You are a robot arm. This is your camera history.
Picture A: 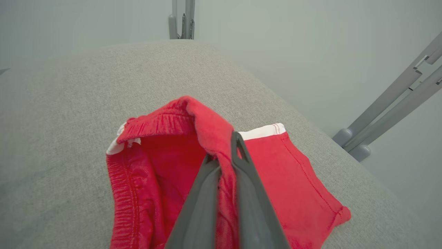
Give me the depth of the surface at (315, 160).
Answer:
approximately 10.4in
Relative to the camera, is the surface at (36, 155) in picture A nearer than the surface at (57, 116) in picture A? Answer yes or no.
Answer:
yes
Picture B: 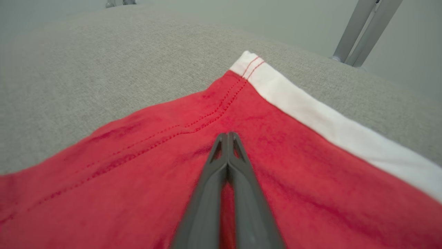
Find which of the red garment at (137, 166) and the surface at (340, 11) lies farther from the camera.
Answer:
the surface at (340, 11)
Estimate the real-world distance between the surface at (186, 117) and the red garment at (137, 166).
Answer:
approximately 1.7in
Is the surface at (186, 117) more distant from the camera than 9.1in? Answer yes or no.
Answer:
no
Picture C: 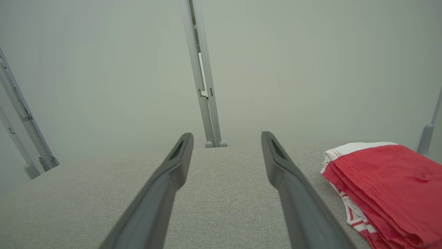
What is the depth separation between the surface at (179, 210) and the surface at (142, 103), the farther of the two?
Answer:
approximately 21.2in
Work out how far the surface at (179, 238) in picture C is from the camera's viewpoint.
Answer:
approximately 9.8in
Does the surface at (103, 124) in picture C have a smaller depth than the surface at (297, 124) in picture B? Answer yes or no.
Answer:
no
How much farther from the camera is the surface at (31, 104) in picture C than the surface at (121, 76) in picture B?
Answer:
29.7in
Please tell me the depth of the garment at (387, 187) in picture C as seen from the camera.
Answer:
approximately 8.5in
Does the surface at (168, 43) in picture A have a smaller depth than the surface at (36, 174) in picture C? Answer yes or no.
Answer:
yes
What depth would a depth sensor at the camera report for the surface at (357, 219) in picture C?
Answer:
approximately 9.0in
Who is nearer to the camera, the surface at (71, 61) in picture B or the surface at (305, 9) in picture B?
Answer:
the surface at (71, 61) in picture B
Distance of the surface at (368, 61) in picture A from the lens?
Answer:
approximately 17.8in
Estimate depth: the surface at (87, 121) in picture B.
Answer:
approximately 5.0in
